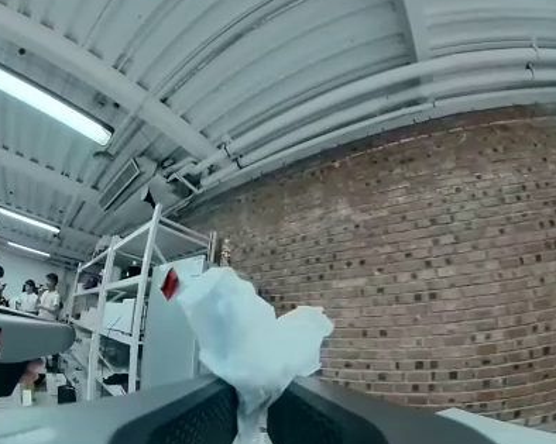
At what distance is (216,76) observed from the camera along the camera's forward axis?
152.0 centimetres

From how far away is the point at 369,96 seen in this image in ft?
4.502

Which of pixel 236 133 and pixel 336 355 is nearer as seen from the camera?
pixel 336 355

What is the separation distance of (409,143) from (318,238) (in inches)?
36.66

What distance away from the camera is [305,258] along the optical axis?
1408mm

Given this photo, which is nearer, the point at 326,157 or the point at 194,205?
the point at 326,157

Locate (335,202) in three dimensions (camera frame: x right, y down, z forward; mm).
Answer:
(392, -141, 1479)

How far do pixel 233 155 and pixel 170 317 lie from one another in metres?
1.380

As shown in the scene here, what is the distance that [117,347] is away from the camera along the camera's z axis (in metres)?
1.621

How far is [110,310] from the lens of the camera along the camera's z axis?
4.664ft

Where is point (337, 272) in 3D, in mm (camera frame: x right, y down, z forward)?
(368, 299, 1251)

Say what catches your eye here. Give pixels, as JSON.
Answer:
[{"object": "white wad", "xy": [250, 330]}]

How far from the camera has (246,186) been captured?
6.785 ft

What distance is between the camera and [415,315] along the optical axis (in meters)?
0.936

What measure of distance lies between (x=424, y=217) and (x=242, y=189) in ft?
5.055

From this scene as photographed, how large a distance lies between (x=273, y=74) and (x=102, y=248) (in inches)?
117.58

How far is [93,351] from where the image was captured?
1288mm

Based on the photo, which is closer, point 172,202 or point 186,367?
point 186,367
